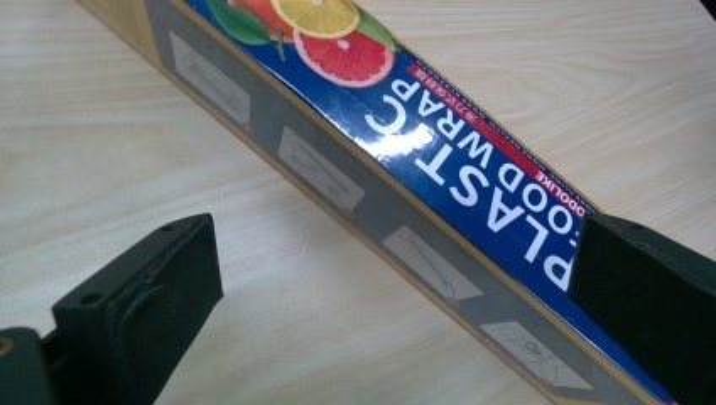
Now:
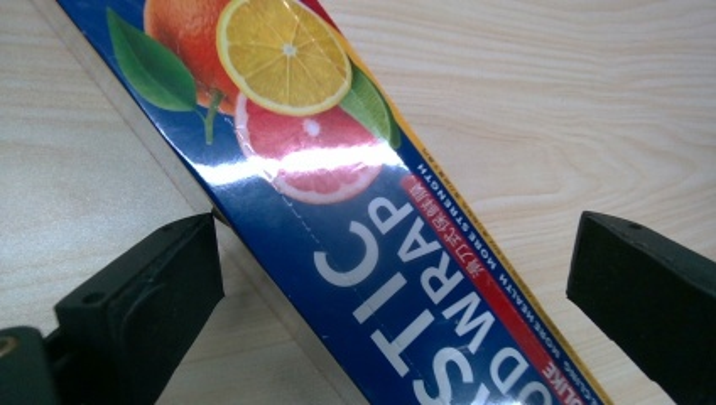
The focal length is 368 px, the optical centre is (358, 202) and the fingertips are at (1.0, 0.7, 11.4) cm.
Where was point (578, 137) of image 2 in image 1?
[532, 68]
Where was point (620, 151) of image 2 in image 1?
[568, 73]
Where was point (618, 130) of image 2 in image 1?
[563, 58]
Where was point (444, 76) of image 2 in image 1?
[416, 38]
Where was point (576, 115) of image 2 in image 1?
[526, 52]
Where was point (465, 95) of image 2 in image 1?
[435, 49]
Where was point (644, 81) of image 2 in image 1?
[574, 20]
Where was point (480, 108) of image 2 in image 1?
[449, 57]
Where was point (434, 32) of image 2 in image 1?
[400, 8]
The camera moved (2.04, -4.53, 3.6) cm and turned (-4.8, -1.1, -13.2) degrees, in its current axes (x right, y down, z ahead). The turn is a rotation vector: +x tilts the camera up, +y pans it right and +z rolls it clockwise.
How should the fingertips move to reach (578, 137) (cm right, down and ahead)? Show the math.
In image 1: (532, 68)
Lens distortion: small
With the camera's turn undone = (532, 68) rotated by (4.8, 1.1, 13.2) degrees = (577, 77)
Parallax in y = 77 − 137 = -60 px
Pixels from centre = 77 − 202 = -125 px
Depth = (focal length × move down − pixels from centre × move ahead) ÷ parallax = (368 × (-4.53) − (-125) × 3.6) ÷ (-60) = (-1667.04 − (-450)) ÷ (-60) = -1217.04 ÷ (-60) = 20.3 cm
Right of the camera ≈ 12.3 cm
Down from the camera ≈ -3.6 cm
From the fingertips = (right, down, depth) − fingertips = (12.3, -3.6, 20.3) − (1.0, 0.7, 11.4) = (11.3, -4.3, 8.9) cm
Between the fingers? no
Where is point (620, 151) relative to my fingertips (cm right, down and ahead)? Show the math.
In image 1: (568, 73)
Lens distortion: small
With the camera's turn undone = (568, 73) rotated by (4.8, 1.1, 13.2) degrees = (612, 91)
Parallax in y = 91 − 151 = -60 px
Pixels from centre = 91 − 202 = -111 px
Depth = (focal length × move down − pixels from centre × move ahead) ÷ parallax = (368 × (-4.53) − (-111) × 3.6) ÷ (-60) = (-1667.04 − (-399.6)) ÷ (-60) = -1267.44 ÷ (-60) = 21.1 cm
Right of the camera ≈ 15.2 cm
Down from the camera ≈ -3.0 cm
From the fingertips = (right, down, depth) − fingertips = (15.2, -3.0, 21.1) − (1.0, 0.7, 11.4) = (14.2, -3.7, 9.7) cm
Between the fingers? no
